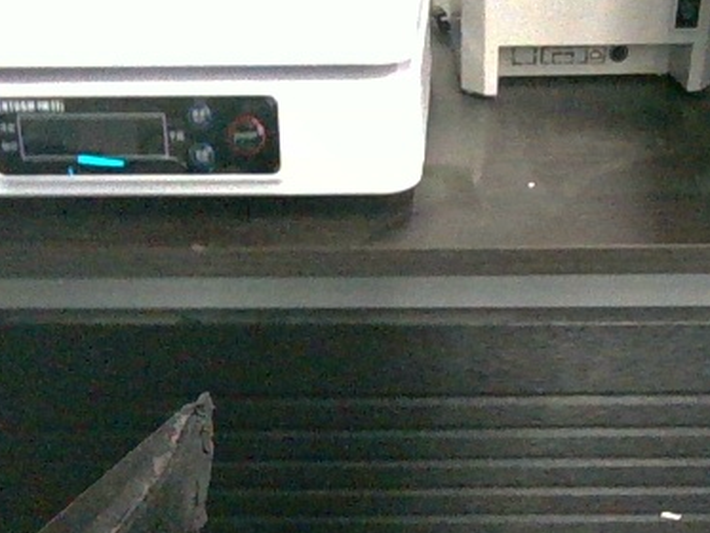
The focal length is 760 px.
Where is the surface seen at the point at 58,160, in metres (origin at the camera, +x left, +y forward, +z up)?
(0.131, 0.356, 0.047)

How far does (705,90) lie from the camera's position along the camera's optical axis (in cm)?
50.3

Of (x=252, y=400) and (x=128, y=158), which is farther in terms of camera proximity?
(x=252, y=400)

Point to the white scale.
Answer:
(128,42)

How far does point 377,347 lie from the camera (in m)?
0.372

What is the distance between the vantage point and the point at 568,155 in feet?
1.402

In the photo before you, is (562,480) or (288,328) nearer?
(288,328)

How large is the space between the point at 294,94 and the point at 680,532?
12.50 inches

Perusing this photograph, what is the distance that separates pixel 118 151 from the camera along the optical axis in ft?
1.152

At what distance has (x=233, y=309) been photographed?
37.1 centimetres

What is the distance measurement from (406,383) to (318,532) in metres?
0.113

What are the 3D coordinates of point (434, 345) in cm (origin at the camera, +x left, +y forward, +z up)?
(-3.9, 37.0, -3.8)

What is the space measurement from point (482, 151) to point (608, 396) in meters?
0.156

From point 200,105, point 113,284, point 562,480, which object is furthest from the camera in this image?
point 562,480

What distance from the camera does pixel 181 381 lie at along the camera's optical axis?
391 millimetres

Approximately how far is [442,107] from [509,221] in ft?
0.541

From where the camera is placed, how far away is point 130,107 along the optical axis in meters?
0.344

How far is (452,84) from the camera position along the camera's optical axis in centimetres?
53.9
